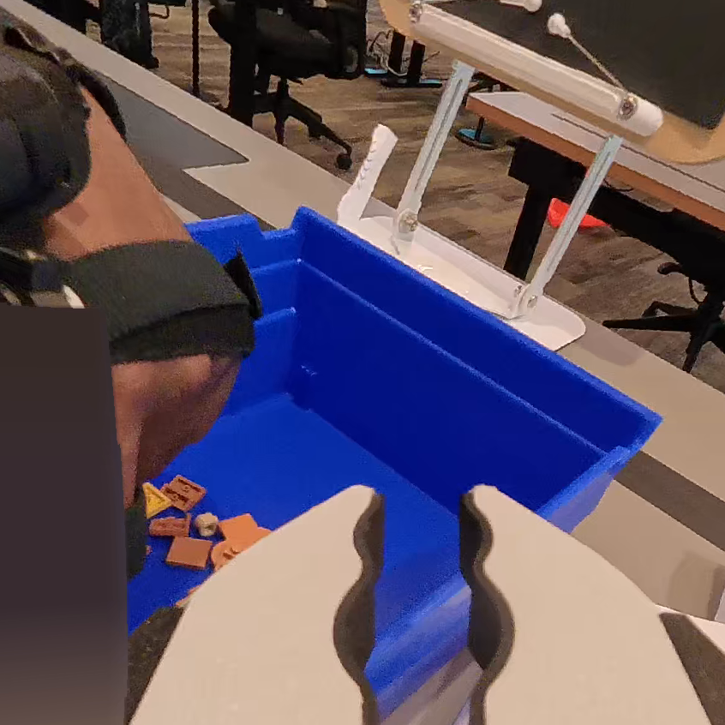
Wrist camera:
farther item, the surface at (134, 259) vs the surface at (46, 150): the surface at (134, 259)
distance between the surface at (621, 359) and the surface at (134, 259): 44 cm
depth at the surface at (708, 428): 48 cm
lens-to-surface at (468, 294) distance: 57 cm
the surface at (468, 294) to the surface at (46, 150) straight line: 43 cm
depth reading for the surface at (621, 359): 55 cm
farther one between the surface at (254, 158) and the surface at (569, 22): the surface at (254, 158)
